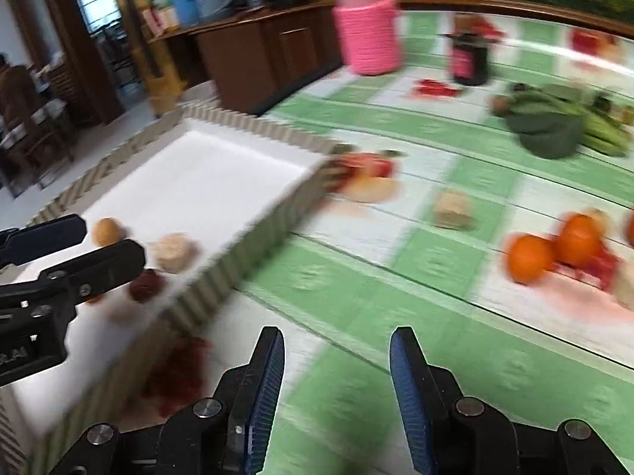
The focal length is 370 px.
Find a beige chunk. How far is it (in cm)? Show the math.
Position in the image: (451, 209)
Endpoints: (453, 190), (453, 229)
Apparent size = 229 − 190 = 39 px
Real size ≈ 2.6 cm
Depth = focal length × real size ÷ apparent size = 370 × 2.6 ÷ 39 = 24.7 cm
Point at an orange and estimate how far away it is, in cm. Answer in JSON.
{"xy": [530, 257], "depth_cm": 18.7}
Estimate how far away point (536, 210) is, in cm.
23.8
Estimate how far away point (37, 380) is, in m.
0.197
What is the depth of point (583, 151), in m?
0.275
